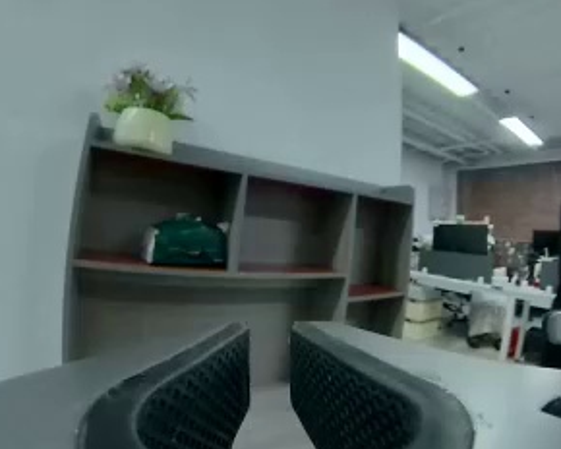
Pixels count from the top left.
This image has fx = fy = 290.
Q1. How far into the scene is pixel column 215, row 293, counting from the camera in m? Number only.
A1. 0.70

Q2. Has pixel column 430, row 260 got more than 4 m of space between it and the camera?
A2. No.

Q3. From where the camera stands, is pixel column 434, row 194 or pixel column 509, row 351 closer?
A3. pixel column 509, row 351

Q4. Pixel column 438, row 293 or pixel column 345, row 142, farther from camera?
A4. pixel column 438, row 293

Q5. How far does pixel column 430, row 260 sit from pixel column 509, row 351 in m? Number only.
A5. 1.13

